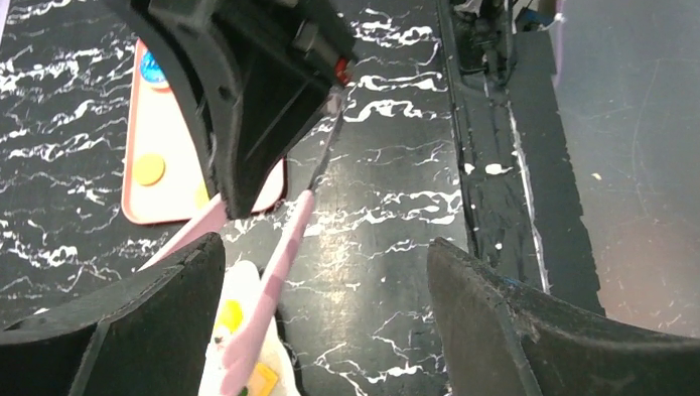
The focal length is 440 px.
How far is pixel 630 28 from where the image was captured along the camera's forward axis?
54.4 cm

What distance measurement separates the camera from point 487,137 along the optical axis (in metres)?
0.53

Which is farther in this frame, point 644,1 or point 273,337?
point 644,1

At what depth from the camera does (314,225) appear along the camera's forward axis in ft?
1.73

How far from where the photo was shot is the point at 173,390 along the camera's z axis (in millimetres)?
102

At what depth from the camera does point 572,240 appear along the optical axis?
1.577ft

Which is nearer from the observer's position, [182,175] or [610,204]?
[610,204]

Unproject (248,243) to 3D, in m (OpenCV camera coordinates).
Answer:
(-0.125, 0.056, 0.531)

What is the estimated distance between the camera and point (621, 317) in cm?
45.5

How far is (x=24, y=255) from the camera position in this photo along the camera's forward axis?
22.38 inches

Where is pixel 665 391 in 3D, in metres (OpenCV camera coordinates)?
(0.035, 0.022, 0.050)

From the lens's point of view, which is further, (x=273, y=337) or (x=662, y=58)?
(x=662, y=58)

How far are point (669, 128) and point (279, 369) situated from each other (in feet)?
1.68

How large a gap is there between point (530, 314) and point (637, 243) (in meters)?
0.48

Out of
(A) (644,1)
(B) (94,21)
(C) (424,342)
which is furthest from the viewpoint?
(B) (94,21)

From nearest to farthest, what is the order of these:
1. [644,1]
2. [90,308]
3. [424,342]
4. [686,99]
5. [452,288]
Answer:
[90,308] → [452,288] → [424,342] → [686,99] → [644,1]

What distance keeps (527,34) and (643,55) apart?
0.14 m

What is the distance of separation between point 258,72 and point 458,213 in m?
0.38

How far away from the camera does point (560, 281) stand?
47.1 cm

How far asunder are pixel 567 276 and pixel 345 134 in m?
0.30

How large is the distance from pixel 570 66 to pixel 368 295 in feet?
1.22

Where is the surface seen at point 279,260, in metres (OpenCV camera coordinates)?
(-0.030, 0.027, 0.186)

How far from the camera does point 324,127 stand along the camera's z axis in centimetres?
56.2
